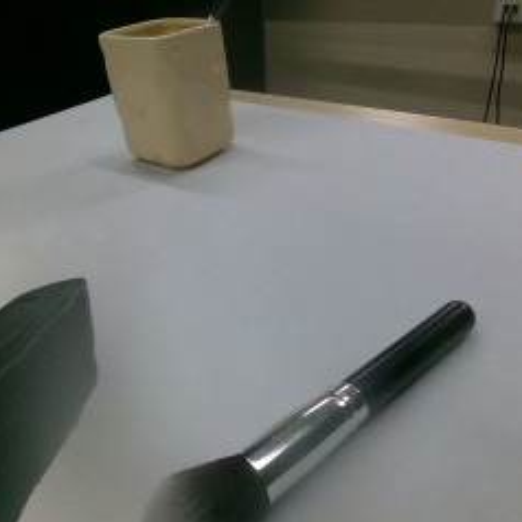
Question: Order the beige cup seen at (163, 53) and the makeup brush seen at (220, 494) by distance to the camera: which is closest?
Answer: the makeup brush

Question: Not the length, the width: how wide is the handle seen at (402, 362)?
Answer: 15 mm

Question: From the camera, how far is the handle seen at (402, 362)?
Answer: 195 mm

